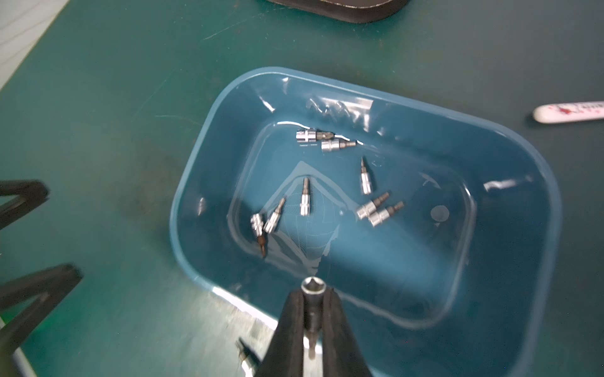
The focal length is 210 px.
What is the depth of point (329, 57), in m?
0.25
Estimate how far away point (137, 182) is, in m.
0.26
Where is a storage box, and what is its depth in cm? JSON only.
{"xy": [212, 170], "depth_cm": 19.2}
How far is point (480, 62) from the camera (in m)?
0.22
